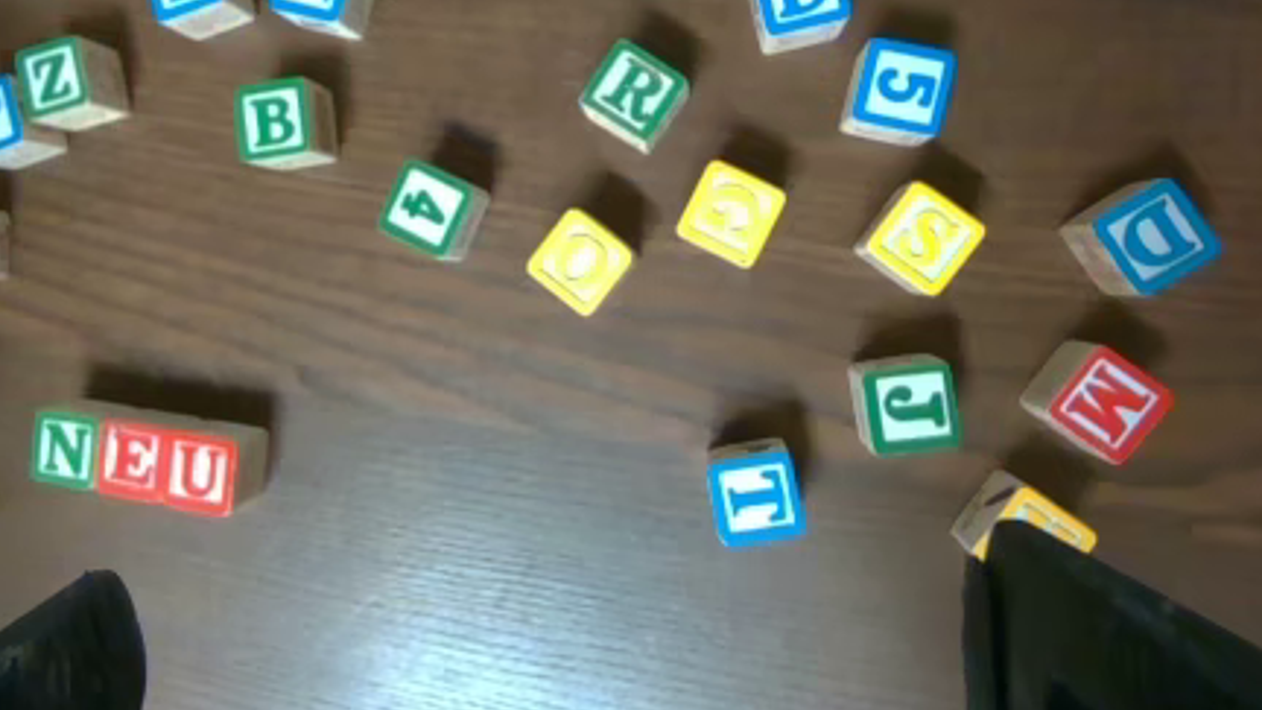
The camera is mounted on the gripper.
The yellow block at x=734, y=205 less wide than 5 cm? True or false?
True.

Looking at this photo, what's the depth of the yellow block at x=734, y=205?
34.0 cm.

